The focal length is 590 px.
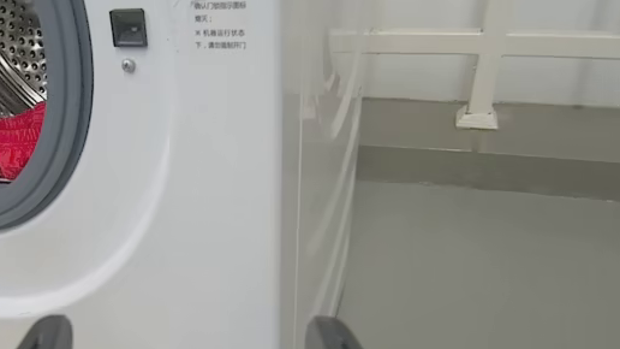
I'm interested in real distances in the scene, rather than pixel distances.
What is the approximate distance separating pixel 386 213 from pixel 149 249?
68.2 cm

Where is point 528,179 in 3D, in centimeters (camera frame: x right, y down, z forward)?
(34.8, 1.5, 106.6)

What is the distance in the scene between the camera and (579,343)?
2.503ft

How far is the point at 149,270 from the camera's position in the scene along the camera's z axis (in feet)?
1.270

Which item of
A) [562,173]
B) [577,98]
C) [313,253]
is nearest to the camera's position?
[313,253]

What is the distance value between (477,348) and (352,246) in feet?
0.815

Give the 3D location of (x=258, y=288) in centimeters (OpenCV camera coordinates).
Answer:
(-3.2, 7.4, 37.5)

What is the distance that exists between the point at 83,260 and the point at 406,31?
0.800 meters

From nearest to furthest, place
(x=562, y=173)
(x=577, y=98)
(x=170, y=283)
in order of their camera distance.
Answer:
1. (x=170, y=283)
2. (x=562, y=173)
3. (x=577, y=98)

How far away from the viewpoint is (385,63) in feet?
3.807

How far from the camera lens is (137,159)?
1.206 ft

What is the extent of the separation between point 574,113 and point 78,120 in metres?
1.052

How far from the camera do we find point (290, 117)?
0.343 meters

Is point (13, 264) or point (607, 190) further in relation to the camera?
point (607, 190)

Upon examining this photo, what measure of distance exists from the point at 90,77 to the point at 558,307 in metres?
0.692

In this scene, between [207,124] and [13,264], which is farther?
[13,264]

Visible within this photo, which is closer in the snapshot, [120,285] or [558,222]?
[120,285]

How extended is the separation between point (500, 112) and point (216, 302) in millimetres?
937

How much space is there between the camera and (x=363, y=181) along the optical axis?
1096mm

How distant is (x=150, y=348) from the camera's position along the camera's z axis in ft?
1.384

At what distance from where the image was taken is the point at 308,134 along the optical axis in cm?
40.2

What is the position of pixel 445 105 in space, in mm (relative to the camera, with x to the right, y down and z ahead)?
(245, -123, 1205)

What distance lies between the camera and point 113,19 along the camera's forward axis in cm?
32.9
